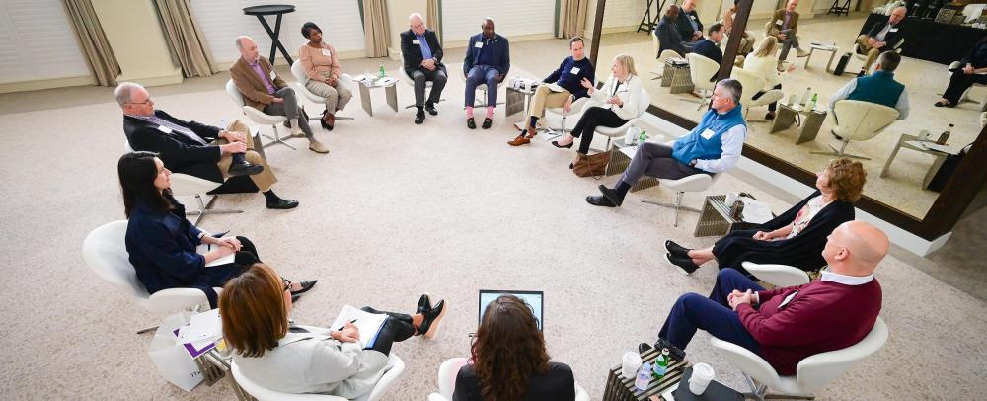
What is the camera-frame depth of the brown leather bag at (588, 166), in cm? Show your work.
Edges: (572, 168), (608, 163)
Physical span across the line of sight ≈ 34.4 cm
Apparent span = √((608 − 572)² + (168 − 163)²) = 36 px
Focal length ≈ 450 px
Depth = focal length × physical span / apparent span = 450 × 34.4 / 36 = 430.0 cm
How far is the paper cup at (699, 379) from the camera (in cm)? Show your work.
Edges: (699, 362), (699, 395)
Physical span across the line of sight ≈ 12.7 cm
Apparent span = 395 − 362 = 33 px
Depth = focal length × physical span / apparent span = 450 × 12.7 / 33 = 173.2 cm
